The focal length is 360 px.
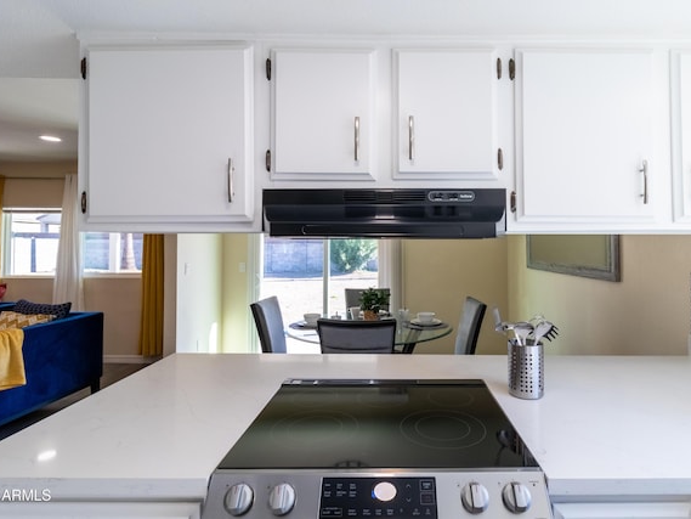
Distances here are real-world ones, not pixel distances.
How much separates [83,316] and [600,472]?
375 centimetres

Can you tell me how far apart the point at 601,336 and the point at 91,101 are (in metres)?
2.69

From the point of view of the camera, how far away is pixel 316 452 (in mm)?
887

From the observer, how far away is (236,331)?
4.46m

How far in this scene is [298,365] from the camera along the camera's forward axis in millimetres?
1500

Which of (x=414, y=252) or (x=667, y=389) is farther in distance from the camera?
(x=414, y=252)

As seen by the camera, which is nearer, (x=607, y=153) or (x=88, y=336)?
(x=607, y=153)

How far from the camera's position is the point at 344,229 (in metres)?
1.20

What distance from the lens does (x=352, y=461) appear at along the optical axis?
844 mm

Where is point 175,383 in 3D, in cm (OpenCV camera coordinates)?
(-60, 44, 130)

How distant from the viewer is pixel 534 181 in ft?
3.92

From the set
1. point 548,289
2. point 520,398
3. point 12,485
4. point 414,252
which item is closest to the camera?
point 12,485

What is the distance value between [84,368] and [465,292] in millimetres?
3792

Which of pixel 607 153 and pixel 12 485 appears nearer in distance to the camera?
pixel 12 485

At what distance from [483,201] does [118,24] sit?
1.33 m

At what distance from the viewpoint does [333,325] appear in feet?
6.47

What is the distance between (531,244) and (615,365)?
6.53 ft

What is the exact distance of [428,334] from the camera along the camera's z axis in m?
2.56

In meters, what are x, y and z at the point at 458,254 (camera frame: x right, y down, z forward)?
(1.28, -0.05, 4.09)

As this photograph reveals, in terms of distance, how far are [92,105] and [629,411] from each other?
1934mm

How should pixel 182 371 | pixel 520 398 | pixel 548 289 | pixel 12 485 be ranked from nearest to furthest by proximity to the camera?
pixel 12 485 < pixel 520 398 < pixel 182 371 < pixel 548 289

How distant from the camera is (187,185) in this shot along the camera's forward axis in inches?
47.9

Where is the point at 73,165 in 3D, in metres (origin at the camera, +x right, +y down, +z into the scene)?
(-3.43, -1.18, 4.65)
